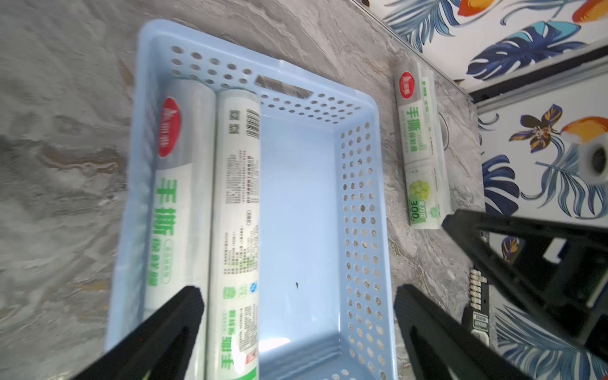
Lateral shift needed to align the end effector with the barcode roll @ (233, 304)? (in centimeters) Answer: Something like 5.9 cm left.
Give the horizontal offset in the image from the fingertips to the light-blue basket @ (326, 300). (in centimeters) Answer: Around 3.7 cm right.
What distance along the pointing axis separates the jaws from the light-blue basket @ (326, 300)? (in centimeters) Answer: Around 12.7 cm to go.
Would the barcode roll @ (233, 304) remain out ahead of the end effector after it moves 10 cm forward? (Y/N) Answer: N.
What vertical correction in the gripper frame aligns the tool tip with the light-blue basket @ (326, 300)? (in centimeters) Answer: Move the gripper 18.2 cm down.
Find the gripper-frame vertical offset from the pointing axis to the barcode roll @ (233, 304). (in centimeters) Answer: You'd move 9.0 cm down.
